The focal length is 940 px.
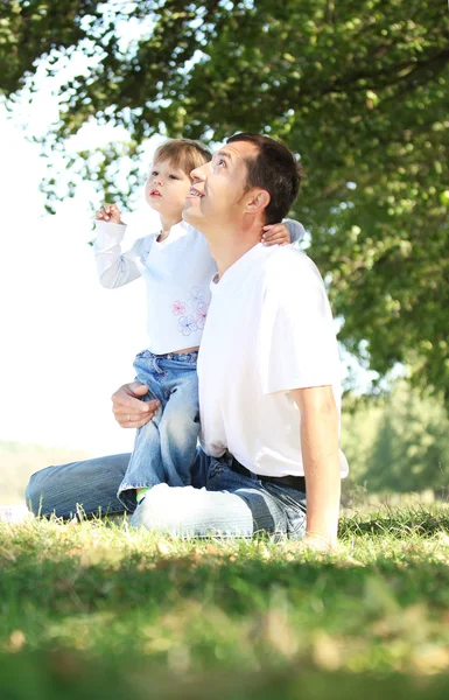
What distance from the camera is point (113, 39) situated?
9.94 m

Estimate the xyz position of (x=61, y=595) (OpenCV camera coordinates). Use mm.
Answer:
(-431, 648, 2486)

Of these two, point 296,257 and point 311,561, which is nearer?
point 311,561

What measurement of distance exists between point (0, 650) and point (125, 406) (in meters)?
2.88

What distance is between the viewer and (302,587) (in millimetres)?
2529

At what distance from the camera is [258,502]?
424cm

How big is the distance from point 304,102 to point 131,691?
9.58m

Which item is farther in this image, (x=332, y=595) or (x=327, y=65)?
(x=327, y=65)

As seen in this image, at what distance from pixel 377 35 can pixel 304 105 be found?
3.73ft

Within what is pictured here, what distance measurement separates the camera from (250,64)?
10008 mm

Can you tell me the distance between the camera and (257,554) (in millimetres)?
3328

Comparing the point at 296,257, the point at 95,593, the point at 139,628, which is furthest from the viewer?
the point at 296,257

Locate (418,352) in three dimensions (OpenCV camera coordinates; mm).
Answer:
(3256, 49, 15852)

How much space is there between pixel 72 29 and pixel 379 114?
11.9 feet

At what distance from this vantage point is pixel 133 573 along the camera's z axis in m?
2.75

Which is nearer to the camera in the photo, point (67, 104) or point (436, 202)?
point (67, 104)

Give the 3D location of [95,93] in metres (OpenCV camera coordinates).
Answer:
(-1.40, -2.77, 10.20)

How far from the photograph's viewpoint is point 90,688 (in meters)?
1.57

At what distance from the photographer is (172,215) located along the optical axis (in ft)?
17.4

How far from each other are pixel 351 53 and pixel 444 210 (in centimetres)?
423

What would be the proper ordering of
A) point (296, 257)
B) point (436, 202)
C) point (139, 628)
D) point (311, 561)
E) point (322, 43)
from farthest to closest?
point (436, 202) → point (322, 43) → point (296, 257) → point (311, 561) → point (139, 628)

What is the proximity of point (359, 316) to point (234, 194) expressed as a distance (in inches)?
415

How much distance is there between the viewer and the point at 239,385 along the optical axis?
4.40 meters
